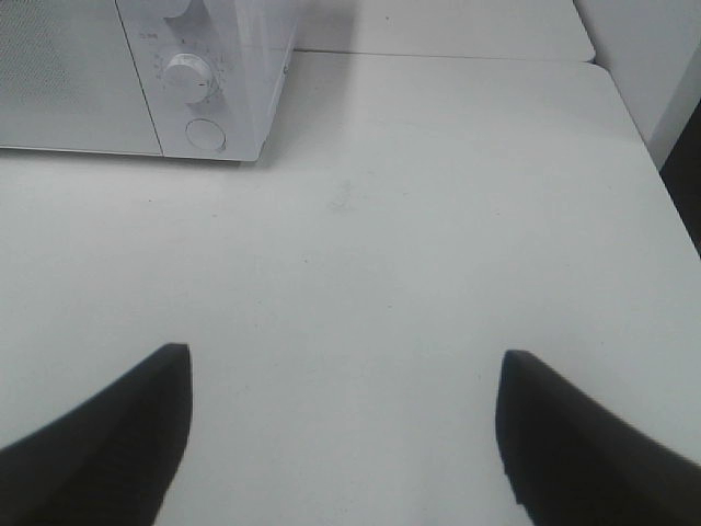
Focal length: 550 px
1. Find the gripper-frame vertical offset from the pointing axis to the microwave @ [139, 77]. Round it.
4 centimeters up
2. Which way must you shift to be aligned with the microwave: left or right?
left
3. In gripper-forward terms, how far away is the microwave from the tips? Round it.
38 centimeters
